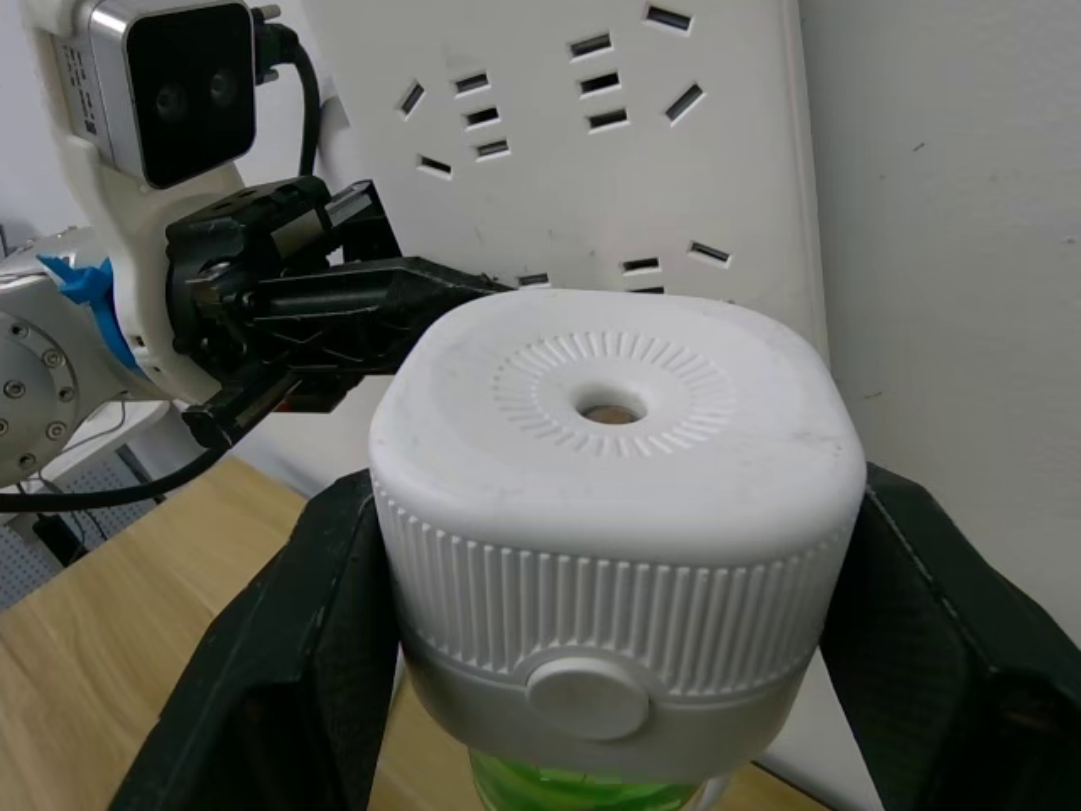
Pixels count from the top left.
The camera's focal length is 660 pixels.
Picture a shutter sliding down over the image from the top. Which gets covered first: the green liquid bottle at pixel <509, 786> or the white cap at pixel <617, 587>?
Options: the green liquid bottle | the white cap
the white cap
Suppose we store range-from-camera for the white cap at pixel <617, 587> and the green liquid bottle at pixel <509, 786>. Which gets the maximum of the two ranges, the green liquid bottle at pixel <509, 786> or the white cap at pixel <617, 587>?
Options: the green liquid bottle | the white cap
the green liquid bottle
